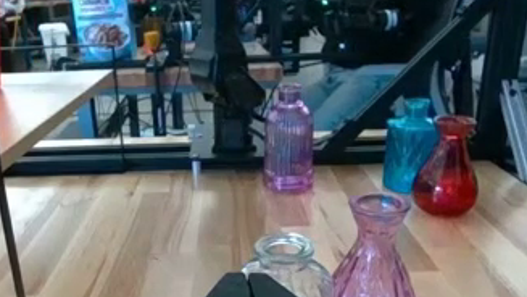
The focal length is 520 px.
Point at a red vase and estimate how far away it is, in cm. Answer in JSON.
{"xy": [447, 179], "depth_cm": 56.3}
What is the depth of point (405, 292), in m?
0.346
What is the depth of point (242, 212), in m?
0.611
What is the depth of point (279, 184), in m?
0.668
